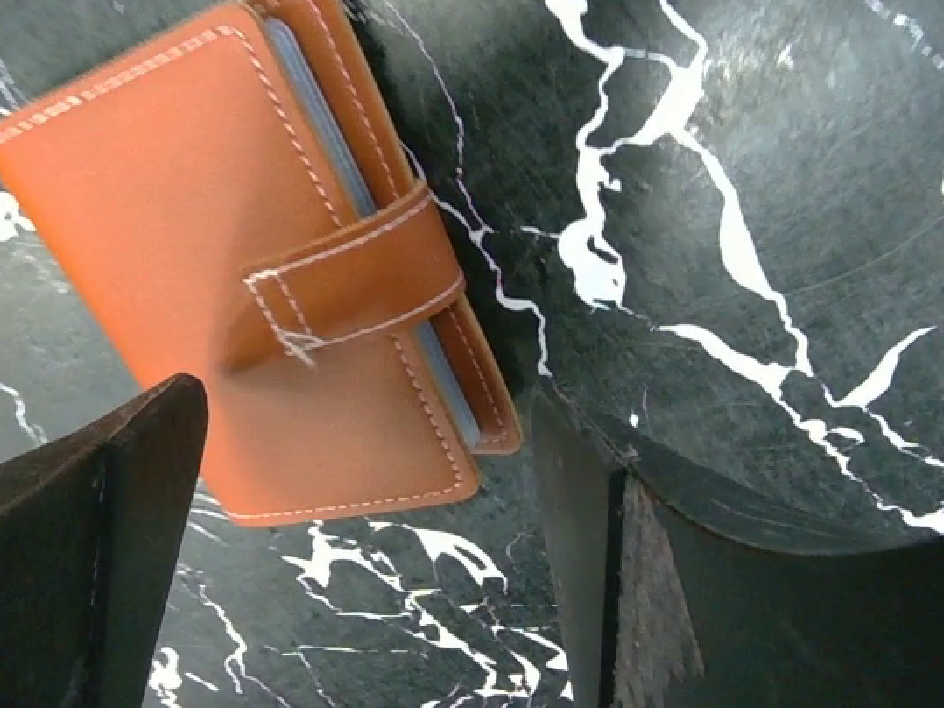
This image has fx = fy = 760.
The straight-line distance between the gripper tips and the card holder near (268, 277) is 0.029 meters.
